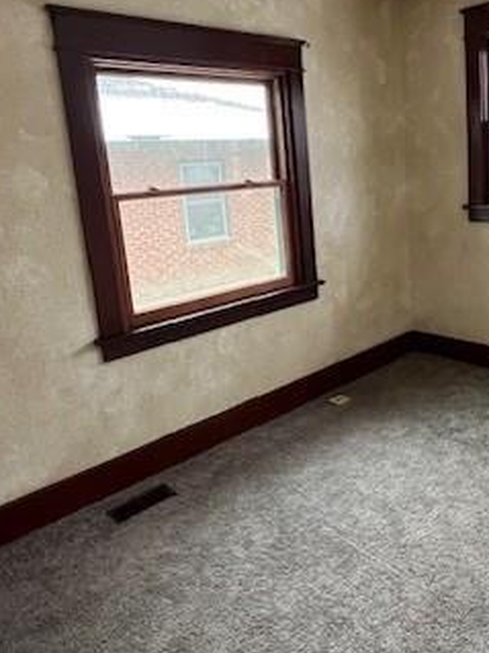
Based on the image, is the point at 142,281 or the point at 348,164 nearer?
the point at 142,281

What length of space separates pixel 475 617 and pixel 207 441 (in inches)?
63.6

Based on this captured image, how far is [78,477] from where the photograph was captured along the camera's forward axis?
2654 millimetres

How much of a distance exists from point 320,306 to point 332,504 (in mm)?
1321

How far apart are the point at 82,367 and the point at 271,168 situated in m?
1.46

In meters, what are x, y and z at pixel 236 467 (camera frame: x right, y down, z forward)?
(-0.01, 0.68, 2.79)

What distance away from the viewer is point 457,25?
297 cm

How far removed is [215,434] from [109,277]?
1.04m

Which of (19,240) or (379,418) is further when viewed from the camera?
(379,418)

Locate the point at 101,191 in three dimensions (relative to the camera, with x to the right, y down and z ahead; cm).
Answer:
(-61, -62, 247)

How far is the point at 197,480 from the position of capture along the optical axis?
9.01 feet

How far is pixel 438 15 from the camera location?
3050 millimetres

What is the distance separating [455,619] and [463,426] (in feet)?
4.16

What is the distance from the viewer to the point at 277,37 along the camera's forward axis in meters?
2.79

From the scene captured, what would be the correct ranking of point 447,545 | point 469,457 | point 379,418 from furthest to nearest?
point 379,418
point 469,457
point 447,545

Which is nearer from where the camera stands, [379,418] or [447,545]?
[447,545]

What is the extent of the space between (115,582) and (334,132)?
2.57m

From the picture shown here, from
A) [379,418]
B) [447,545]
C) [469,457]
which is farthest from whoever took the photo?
[379,418]

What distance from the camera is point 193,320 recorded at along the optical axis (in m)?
2.80

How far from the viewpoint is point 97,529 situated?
2524mm

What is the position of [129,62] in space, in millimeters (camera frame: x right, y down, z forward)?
(-506, -1219, 2433)

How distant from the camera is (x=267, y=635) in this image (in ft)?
5.96

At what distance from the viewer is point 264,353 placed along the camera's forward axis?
123 inches
